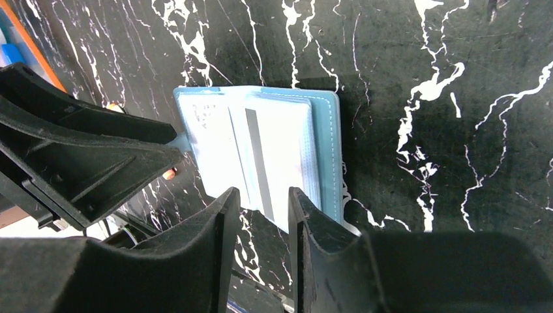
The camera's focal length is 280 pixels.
the spot at x=224, y=79 z-depth (cm) = 20.6
the spot at x=328, y=140/the spot at x=486, y=120 farther from lens = spot at x=328, y=140
distance the spot at x=486, y=120 to the spot at x=224, y=79 (cm) = 16.0
nearer the camera, the spot at x=16, y=25 or the spot at x=448, y=117 = spot at x=448, y=117
the spot at x=38, y=182 depth beyond the spot at x=471, y=210 (cm) = 3.5
Distance (the spot at x=448, y=117, the spot at x=471, y=210) (cm) = 4.8
